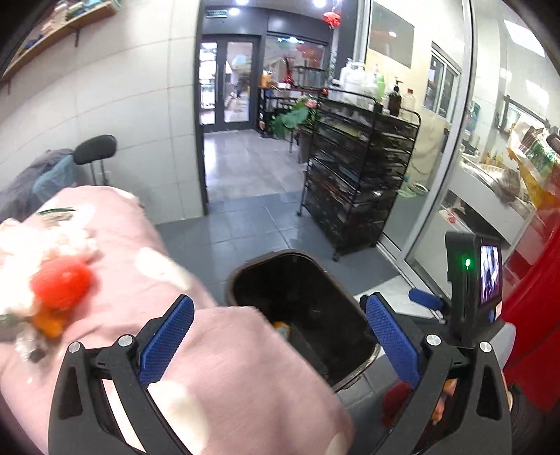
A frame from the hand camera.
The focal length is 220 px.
Question: between the spot at pixel (247,346) and the spot at pixel (277,58) which is further from camera
Answer: The spot at pixel (277,58)

Question: What's the z-distance of the spot at pixel (442,190) from the camera?
Answer: 82.7 centimetres

Question: How far back from the lens is the spot at pixel (282,69)?
Answer: 337.8 centimetres

Question: Judging from the image, how far is the spot at pixel (198,160) from the spot at pixel (233,289)?
Answer: 103.0 centimetres

Question: closest to cam between the spot at pixel (233,289) and the spot at pixel (198,160)?
Answer: The spot at pixel (233,289)

